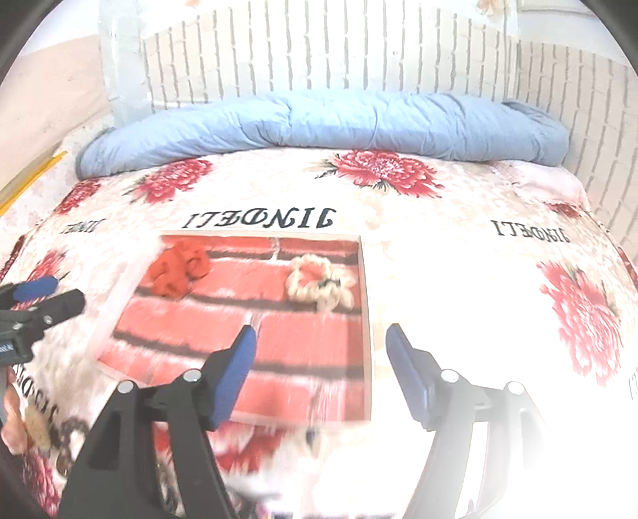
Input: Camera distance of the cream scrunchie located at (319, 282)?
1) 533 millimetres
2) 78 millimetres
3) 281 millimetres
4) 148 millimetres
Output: 3
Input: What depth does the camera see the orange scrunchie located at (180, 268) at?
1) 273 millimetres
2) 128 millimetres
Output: 1
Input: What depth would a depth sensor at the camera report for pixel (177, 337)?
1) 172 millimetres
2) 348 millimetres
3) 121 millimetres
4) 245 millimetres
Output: 4
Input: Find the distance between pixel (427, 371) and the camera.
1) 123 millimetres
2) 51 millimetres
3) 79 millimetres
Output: 3
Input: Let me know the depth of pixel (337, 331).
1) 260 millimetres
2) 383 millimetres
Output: 1
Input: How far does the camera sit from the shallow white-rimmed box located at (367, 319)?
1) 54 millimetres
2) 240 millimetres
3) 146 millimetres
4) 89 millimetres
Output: 2
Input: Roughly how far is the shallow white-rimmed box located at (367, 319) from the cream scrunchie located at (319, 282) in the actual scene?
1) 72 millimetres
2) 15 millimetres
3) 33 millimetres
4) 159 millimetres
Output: 1
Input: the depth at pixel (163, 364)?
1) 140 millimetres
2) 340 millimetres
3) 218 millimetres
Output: 3
